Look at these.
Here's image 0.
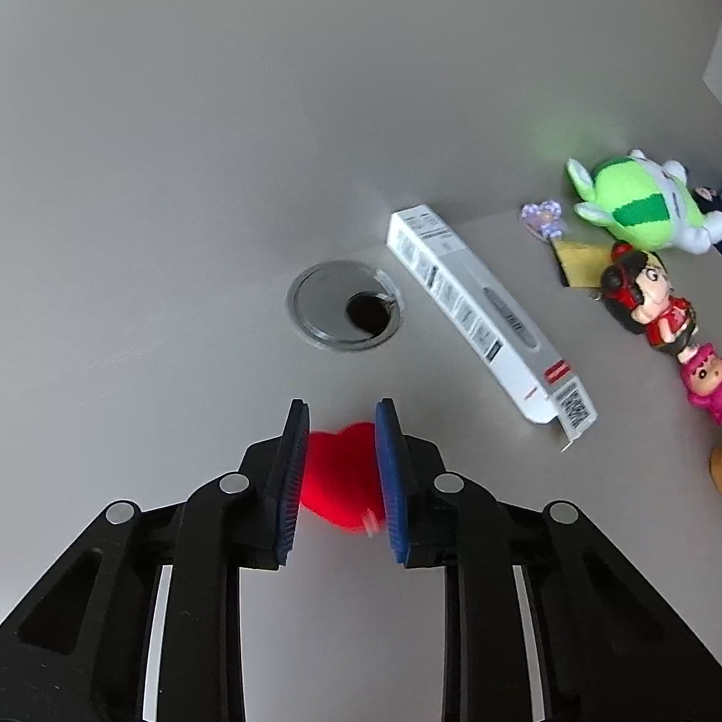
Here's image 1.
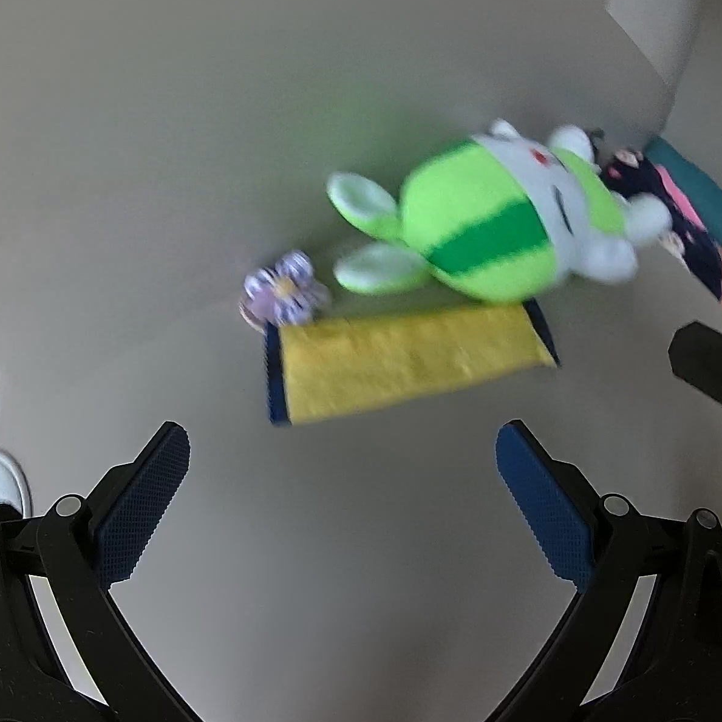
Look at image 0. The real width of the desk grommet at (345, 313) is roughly 6.2 cm.
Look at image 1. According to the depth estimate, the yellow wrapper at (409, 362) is 16.8 cm from the camera.
